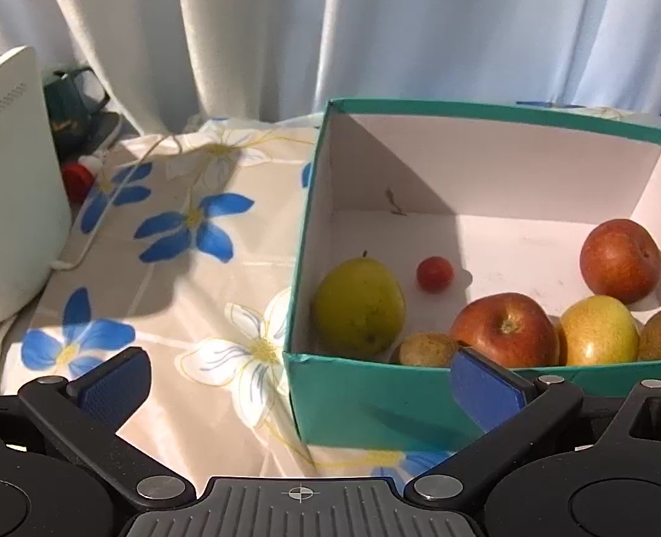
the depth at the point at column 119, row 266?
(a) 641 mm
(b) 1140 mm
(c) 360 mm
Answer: c
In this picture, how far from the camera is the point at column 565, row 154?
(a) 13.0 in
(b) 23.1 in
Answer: a
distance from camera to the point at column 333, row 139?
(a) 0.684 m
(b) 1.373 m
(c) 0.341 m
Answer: c
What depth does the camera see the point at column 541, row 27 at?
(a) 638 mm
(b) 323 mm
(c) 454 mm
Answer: c
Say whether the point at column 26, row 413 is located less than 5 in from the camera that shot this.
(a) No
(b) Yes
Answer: b
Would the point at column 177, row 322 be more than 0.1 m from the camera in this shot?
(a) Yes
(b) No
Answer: a
